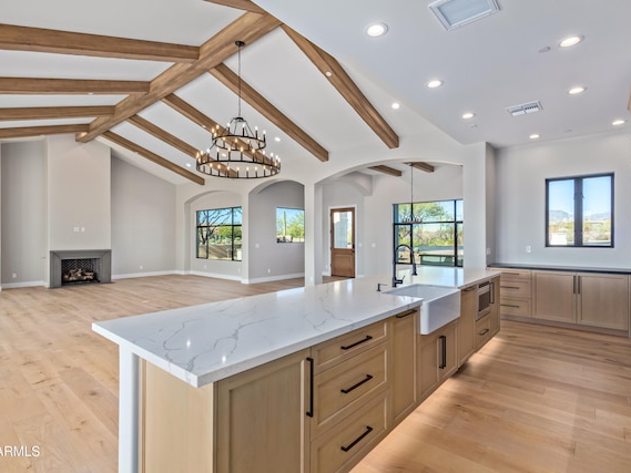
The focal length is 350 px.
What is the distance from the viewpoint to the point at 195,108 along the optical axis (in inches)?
276

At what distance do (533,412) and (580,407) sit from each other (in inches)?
17.1

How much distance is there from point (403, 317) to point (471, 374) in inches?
69.1

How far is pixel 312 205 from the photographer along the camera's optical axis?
7.95 metres

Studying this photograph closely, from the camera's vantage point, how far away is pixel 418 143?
245 inches

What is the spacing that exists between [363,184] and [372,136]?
313 centimetres

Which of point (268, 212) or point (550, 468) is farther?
point (268, 212)

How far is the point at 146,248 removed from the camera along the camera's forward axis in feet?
36.9

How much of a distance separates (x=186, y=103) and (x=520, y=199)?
20.8ft

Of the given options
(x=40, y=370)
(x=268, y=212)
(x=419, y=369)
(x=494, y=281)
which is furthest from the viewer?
(x=268, y=212)

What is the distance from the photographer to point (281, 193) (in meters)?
10.7

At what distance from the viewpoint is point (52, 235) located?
887cm

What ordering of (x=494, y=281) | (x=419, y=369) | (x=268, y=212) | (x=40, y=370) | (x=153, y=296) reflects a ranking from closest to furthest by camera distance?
(x=419, y=369)
(x=40, y=370)
(x=494, y=281)
(x=153, y=296)
(x=268, y=212)

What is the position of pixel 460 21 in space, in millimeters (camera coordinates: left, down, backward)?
(-1011, -1497, -2441)

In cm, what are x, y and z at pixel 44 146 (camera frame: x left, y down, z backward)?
(703, -233, -910)

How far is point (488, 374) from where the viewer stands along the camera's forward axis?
3374 millimetres

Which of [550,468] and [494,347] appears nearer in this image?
[550,468]

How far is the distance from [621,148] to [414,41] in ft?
14.0

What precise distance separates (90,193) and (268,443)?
10.2m

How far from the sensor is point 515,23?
2.45 meters

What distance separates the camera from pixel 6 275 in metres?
8.83

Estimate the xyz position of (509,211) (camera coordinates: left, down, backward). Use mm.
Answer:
(-3285, -432, -5938)
